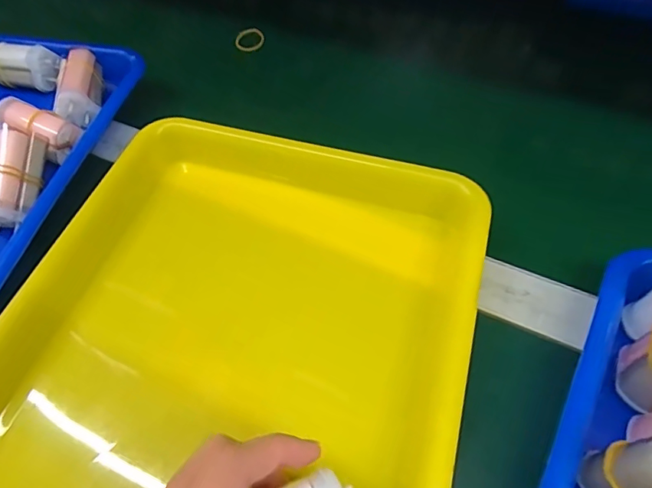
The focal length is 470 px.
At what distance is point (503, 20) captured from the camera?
59.1 centimetres

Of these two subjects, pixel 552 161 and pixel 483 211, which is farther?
pixel 552 161

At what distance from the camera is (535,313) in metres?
0.291

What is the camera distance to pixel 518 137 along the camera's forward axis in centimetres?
62.0

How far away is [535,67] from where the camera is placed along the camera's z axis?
59.2 cm

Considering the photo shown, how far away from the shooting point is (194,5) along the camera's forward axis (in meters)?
0.736

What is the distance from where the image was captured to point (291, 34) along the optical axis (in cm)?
68.0

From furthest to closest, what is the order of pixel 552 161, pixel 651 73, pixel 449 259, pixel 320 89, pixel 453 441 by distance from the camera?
1. pixel 320 89
2. pixel 552 161
3. pixel 651 73
4. pixel 449 259
5. pixel 453 441

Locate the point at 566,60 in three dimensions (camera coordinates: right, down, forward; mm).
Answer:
(276, -212, 571)

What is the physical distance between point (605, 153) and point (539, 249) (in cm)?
13.4

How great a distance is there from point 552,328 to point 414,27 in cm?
48.5

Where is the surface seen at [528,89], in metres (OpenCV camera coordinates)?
(0.246, -0.190, 0.602)

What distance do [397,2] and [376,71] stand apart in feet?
0.301

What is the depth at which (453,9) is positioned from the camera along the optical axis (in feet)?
1.989

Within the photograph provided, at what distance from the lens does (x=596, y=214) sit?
23.74 inches

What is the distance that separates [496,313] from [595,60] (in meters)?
0.412

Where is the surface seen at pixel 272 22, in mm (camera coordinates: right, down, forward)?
(-79, -321, 679)

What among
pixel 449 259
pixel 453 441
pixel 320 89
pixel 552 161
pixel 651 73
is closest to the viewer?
pixel 453 441

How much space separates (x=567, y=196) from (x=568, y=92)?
0.124 m

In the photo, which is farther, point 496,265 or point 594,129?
point 594,129

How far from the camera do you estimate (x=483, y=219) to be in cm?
29.6

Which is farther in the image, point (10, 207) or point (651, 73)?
point (651, 73)

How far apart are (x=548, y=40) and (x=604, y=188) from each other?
0.187m
